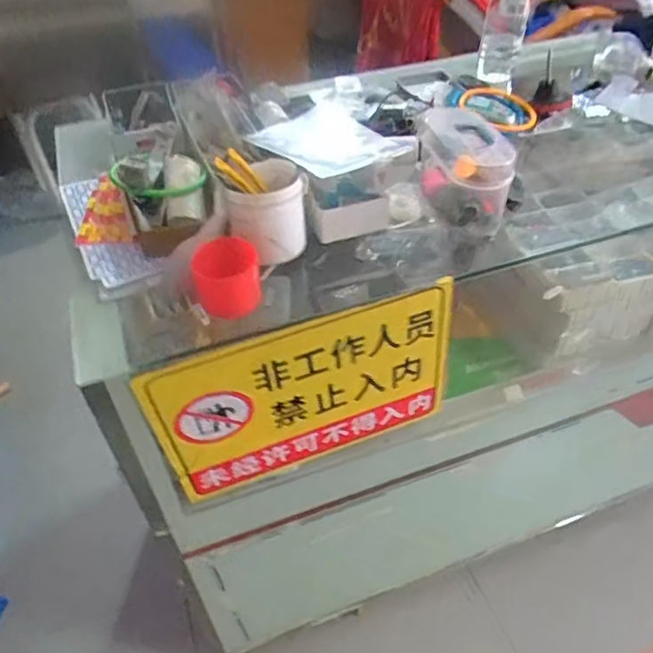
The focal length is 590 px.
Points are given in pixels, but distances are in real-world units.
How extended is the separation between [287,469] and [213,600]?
34.4 centimetres

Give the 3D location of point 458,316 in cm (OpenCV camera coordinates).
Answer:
(23.3, -1.7, 104.4)

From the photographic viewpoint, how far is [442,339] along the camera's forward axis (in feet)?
2.30

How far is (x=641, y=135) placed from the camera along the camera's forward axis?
101.1 centimetres

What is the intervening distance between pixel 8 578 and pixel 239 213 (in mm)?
1111

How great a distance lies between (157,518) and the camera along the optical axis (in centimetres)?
74.9

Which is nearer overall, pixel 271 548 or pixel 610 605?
pixel 271 548

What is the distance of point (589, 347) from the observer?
0.88m

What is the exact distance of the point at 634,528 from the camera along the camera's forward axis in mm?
1289

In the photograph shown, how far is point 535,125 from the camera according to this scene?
2.806 feet

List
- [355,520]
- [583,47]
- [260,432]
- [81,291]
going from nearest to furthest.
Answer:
[81,291] < [260,432] < [355,520] < [583,47]

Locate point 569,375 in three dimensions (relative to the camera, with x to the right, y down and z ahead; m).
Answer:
(0.371, 0.076, 0.902)

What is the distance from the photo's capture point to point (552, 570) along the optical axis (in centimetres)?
131.3

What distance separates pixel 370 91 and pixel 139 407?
0.62m

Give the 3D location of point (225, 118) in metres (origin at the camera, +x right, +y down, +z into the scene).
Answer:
(-0.132, -0.271, 0.772)

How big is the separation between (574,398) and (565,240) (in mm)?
249

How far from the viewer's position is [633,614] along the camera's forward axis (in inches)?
50.54

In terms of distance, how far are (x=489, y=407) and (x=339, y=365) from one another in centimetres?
32.0

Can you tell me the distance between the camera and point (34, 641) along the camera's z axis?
1.16 metres

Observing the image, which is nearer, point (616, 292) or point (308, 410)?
point (308, 410)

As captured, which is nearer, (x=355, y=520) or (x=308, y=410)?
(x=308, y=410)

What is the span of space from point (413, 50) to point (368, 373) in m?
1.26

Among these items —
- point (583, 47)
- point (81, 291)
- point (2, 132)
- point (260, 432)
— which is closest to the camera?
point (81, 291)
